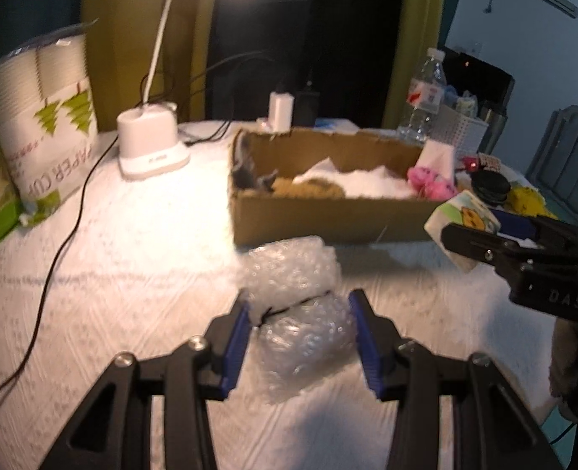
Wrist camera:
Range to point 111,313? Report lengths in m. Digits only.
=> 0.165
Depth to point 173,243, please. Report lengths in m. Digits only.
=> 0.228
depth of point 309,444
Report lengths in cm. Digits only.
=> 12.3
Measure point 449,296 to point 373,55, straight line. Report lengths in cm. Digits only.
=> 101.3
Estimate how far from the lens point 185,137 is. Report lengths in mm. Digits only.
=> 378
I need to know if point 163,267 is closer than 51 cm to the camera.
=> Yep.
